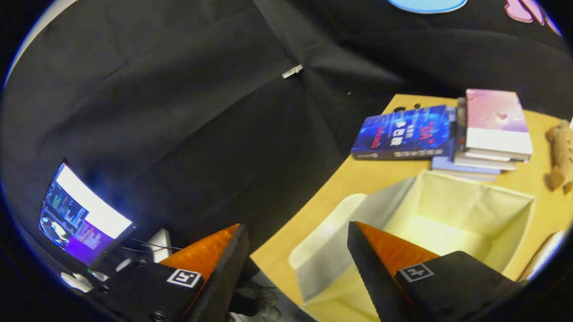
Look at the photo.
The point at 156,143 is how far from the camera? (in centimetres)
65.7 centimetres
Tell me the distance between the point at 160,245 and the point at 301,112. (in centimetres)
96.2 centimetres
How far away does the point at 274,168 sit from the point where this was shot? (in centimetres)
94.1 centimetres
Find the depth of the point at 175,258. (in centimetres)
9.1 centimetres
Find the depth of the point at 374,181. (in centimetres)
47.0 centimetres
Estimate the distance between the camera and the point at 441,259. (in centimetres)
6.6 centimetres
